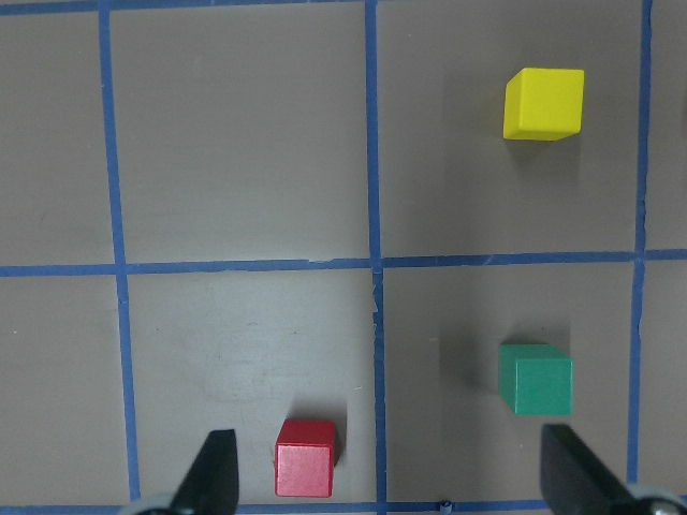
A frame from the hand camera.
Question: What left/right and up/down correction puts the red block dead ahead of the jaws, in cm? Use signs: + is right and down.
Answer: (-5.0, 15.0)

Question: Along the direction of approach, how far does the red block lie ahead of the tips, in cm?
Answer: 26.4

